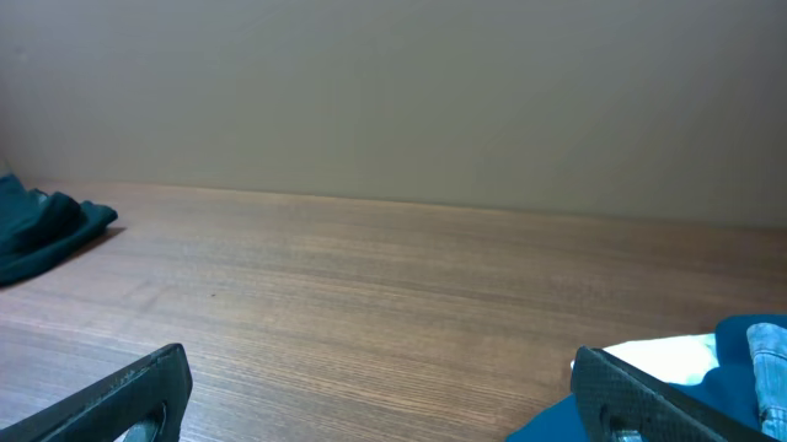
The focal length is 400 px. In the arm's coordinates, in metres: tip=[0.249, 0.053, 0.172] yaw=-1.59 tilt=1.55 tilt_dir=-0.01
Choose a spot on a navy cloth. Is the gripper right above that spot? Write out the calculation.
Navy cloth: at (726, 391)
Spot straight below the gripper: below the image
Offset right in the image ~ 0.224 m
Offset up in the image ~ 0.124 m
Image right, in the arm's axes = (cos(yaw), sin(yaw)) = (cos(-1.59), sin(-1.59)) = (-0.019, -1.000)
Image up, in the arm's axes = (-sin(yaw), cos(yaw)) = (1.000, -0.019)
Move = offset right * image right + offset up * image up = 0.224 * (-0.019, -1.000) + 0.124 * (1.000, -0.019) = (0.120, -0.226) m
New position = tip + move = (0.249, 0.053) + (0.120, -0.226) = (0.369, -0.173) m
Length of the move = sqrt(0.120**2 + (-0.226)**2) = 0.256 m
Lined up (within 0.02 m)? 0.256 >= 0.02, so no
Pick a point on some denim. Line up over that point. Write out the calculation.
Denim: at (766, 335)
Spot straight below the gripper: below the image
Offset right in the image ~ 0.278 m
Offset up in the image ~ 0.163 m
Image right, in the arm's axes = (cos(yaw), sin(yaw)) = (cos(-1.59), sin(-1.59)) = (-0.019, -1.000)
Image up, in the arm's axes = (-sin(yaw), cos(yaw)) = (1.000, -0.019)
Move = offset right * image right + offset up * image up = 0.278 * (-0.019, -1.000) + 0.163 * (1.000, -0.019) = (0.158, -0.281) m
New position = tip + move = (0.249, 0.053) + (0.158, -0.281) = (0.407, -0.228) m
Length of the move = sqrt(0.158**2 + (-0.281)**2) = 0.322 m
Lined up to begin with (within 0.02 m)? 0.322 >= 0.02, so no
